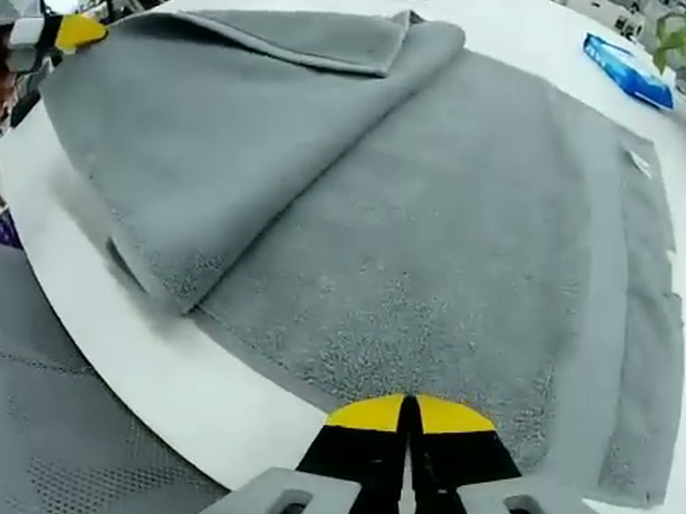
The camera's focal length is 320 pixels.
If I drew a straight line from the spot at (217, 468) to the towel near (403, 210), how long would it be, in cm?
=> The distance is about 15.2 centimeters.
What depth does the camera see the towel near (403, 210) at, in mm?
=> Looks like 162 millimeters.
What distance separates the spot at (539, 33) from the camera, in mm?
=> About 343 millimeters from the camera.
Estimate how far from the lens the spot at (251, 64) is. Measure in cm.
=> I'd say 21.9 centimeters.
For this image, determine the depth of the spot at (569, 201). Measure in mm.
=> Around 165 millimeters.
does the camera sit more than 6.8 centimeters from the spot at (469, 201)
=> Yes
